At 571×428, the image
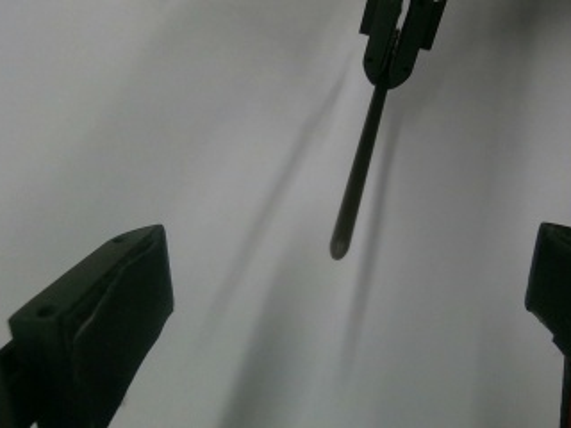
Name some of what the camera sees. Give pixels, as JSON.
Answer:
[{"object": "pen", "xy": [359, 170]}]

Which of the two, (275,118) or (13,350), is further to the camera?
(275,118)

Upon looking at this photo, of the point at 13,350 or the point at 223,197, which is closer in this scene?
the point at 13,350

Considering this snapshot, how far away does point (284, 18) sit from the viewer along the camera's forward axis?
258 mm

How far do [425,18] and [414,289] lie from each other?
11.6 cm

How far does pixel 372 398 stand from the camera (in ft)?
0.503

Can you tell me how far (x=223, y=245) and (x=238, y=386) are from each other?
6.2 cm

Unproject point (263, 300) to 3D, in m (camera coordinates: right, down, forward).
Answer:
(-0.010, 0.038, 0.171)

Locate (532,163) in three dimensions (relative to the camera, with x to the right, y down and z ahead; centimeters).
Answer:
(13.9, -2.9, 20.9)

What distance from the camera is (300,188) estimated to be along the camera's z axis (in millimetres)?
198

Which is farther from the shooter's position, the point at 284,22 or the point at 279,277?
the point at 284,22

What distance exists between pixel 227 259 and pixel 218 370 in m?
0.048

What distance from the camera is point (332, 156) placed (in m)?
0.208

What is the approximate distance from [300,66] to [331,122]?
0.152 ft

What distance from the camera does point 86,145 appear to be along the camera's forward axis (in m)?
0.208

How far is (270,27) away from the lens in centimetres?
25.4

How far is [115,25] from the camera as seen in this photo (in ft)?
0.823

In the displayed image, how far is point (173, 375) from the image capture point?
0.514 ft
